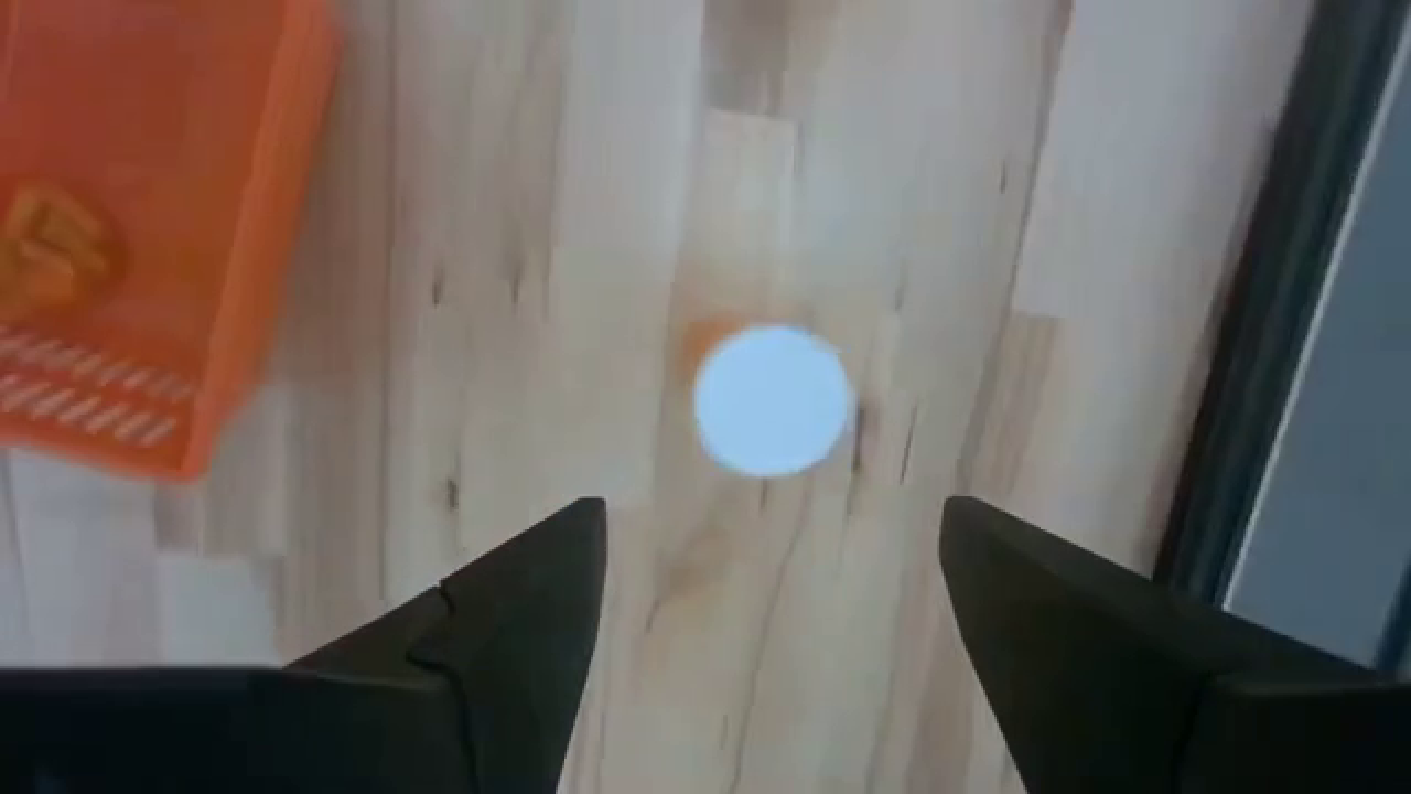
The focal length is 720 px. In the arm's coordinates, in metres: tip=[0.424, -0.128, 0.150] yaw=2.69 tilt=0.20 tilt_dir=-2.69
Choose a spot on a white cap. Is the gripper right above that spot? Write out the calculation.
White cap: at (772, 378)
Spot straight below the gripper: (703, 401)
Offset right in the image: about 0.019 m
Offset up in the image: about 0.006 m
Image right, in the arm's axes = (cos(yaw), sin(yaw)) = (cos(2.69), sin(2.69)) = (-0.900, 0.436)
Image up, in the arm's axes = (-sin(yaw), cos(yaw)) = (-0.436, -0.900)
Move = offset right * image right + offset up * image up = 0.019 * (-0.900, 0.436) + 0.006 * (-0.436, -0.900) = (-0.020, 0.003) m
Goal = tip + move = (0.424, -0.128) + (-0.020, 0.003) = (0.404, -0.125) m
Length of the move = sqrt((-0.020)^2 + 0.003^2) = 0.02022 m
Lined up (within 0.02 m)? 0.02022 >= 0.02, so no
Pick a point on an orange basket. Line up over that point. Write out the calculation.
Orange basket: at (164, 91)
Spot straight below the gripper: (703, 401)
Offset right in the image: about -0.164 m
Offset up in the image: about 0.090 m
Image right, in the arm's axes = (cos(yaw), sin(yaw)) = (cos(2.69), sin(2.69)) = (-0.900, 0.436)
Image up, in the arm's axes = (-sin(yaw), cos(yaw)) = (-0.436, -0.900)
Move = offset right * image right + offset up * image up = -0.164 * (-0.900, 0.436) + 0.090 * (-0.436, -0.900) = (0.108, -0.153) m
Goal = tip + move = (0.424, -0.128) + (0.108, -0.153) = (0.532, -0.281) m
Length of the move = sqrt(0.108^2 + (-0.153)^2) = 0.187 m
Lined up to begin with (within 0.02 m)? 0.187 >= 0.02, so no
